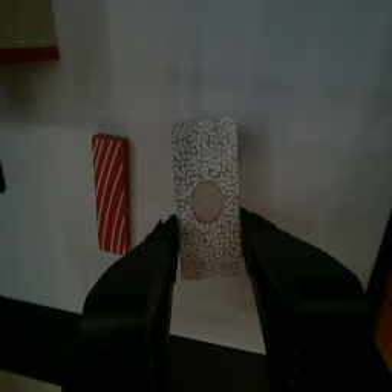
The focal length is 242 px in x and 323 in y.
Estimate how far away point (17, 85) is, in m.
0.200
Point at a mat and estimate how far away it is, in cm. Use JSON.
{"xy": [305, 169], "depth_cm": 17.1}
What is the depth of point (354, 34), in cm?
14.5
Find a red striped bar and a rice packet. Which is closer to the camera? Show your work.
Red striped bar: at (111, 190), depth ≈ 19.6 cm
Rice packet: at (204, 196), depth ≈ 13.2 cm
Depths: 13.2 < 19.6
Closer: rice packet
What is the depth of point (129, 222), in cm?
21.1
